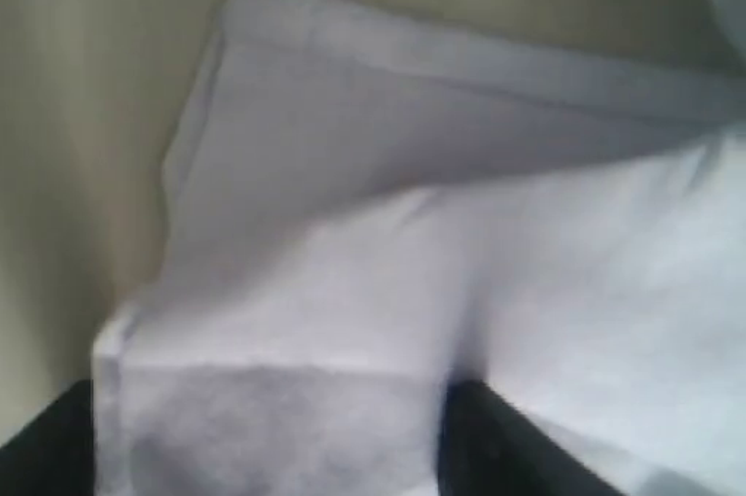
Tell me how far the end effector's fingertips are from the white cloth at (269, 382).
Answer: 0.8 cm in a straight line.
